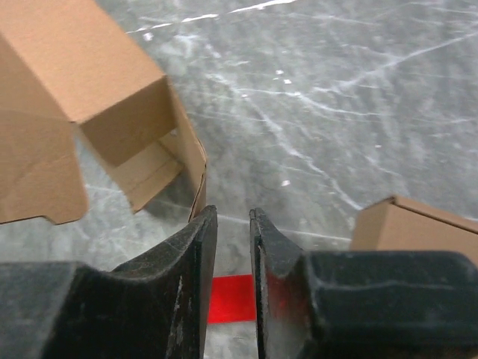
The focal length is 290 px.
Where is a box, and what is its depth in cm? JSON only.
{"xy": [397, 224], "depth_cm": 14.8}
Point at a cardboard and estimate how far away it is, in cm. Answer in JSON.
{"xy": [75, 78], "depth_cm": 13.7}
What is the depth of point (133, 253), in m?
0.214
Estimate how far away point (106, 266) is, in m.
0.213
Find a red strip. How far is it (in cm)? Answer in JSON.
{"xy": [233, 299], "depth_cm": 19.3}
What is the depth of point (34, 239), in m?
0.222
